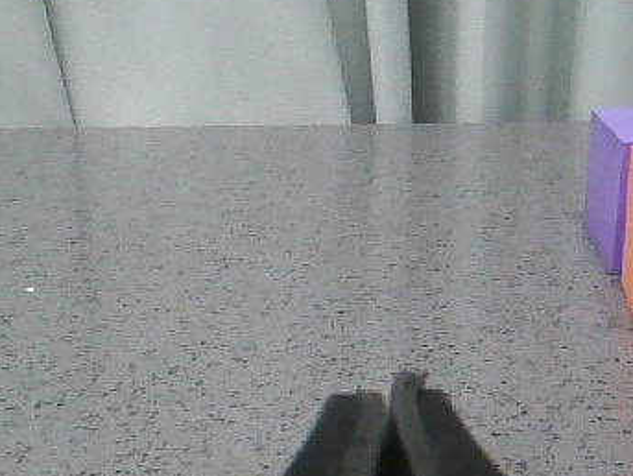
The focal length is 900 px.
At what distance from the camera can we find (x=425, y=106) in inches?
26.34

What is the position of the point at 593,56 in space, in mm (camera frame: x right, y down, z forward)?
(195, -128, 627)

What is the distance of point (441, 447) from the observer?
0.100 metres

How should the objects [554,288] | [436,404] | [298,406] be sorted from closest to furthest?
[436,404]
[298,406]
[554,288]

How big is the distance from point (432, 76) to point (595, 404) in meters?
0.413

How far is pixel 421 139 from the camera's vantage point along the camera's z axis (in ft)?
1.951

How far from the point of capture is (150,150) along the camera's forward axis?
0.593 meters

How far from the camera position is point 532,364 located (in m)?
0.314

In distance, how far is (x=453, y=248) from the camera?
418 millimetres

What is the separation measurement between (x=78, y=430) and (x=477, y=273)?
0.180 metres

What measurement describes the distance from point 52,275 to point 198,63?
27.0cm

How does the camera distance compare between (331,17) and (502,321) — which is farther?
(331,17)

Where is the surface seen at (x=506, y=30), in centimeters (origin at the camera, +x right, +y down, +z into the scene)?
(13.6, -14.9, 64.2)

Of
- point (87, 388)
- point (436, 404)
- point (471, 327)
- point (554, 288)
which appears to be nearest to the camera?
point (436, 404)

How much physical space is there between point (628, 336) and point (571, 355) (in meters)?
0.028

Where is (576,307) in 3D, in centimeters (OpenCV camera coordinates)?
(10.4, 2.8, 35.4)

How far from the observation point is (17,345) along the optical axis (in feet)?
1.144

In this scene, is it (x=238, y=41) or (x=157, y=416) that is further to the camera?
(x=238, y=41)

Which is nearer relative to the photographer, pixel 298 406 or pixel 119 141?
pixel 298 406

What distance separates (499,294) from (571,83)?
1.078 feet

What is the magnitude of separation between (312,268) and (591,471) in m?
0.178

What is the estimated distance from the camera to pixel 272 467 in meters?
0.267

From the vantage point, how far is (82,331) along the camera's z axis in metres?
0.358
